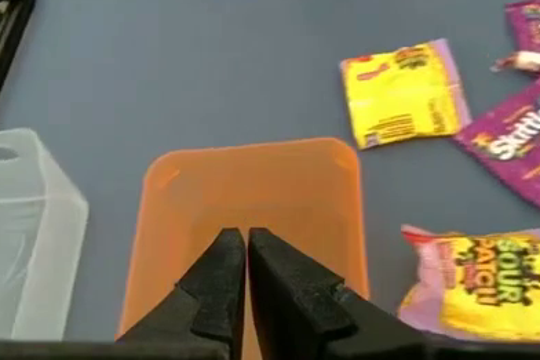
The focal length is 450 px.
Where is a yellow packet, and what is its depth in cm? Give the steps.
Pixel: (405, 100)
Edges: (349, 107), (461, 83)
Apparent size = sqrt((461 - 349)^2 + (107 - 83)^2) = 115 px
Physical size: about 7.7 cm
Distance = focal length * physical size / apparent size = 450 * 7.7 / 115 = 30.1 cm
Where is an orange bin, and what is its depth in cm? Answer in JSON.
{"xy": [283, 186], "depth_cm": 28.9}
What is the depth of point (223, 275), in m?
0.078
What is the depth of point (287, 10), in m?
0.411
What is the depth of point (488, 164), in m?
0.282
